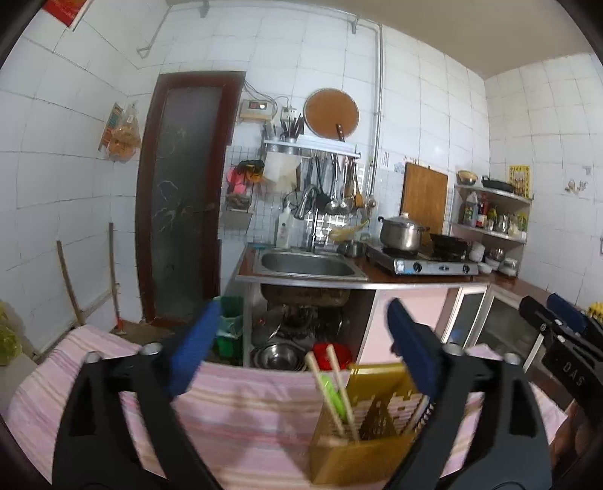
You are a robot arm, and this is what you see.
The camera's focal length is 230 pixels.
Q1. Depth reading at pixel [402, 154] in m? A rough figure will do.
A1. 1.5 metres.

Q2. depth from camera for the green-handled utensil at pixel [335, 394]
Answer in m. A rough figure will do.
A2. 0.2 metres.

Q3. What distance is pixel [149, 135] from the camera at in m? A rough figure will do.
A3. 1.2 metres.

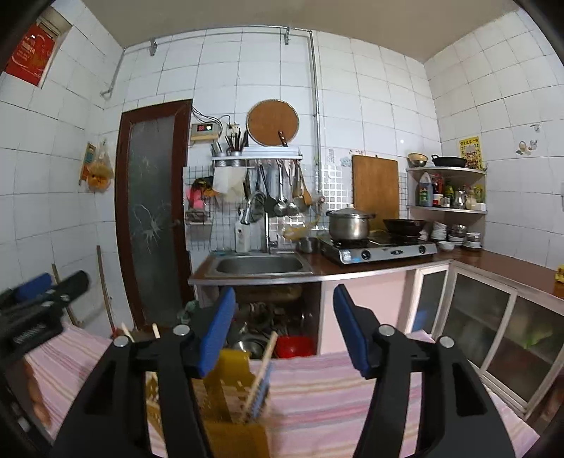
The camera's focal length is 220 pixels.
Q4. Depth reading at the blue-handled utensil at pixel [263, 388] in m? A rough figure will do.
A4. 0.2 metres.

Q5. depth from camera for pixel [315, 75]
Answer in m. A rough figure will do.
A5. 1.4 metres.

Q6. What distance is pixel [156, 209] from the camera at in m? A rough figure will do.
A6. 1.4 metres.

